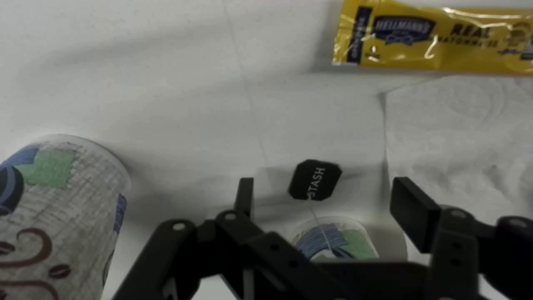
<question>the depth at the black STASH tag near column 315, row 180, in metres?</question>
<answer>0.192 m</answer>
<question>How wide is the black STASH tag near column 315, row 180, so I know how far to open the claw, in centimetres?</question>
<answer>2.9 cm</answer>
